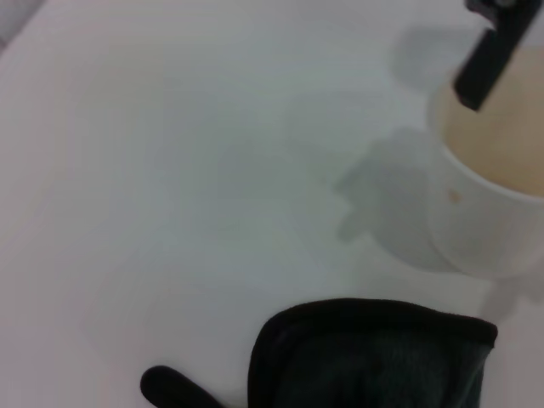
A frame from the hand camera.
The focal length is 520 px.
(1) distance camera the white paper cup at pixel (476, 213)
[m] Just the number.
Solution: 0.191
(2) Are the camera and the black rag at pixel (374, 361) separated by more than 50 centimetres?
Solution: no
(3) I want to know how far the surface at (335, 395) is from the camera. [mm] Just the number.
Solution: 206
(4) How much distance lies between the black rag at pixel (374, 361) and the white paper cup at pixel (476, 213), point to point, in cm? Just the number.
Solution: 7.1
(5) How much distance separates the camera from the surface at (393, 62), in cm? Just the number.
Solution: 31.3
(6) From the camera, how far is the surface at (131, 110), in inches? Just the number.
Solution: 12.6
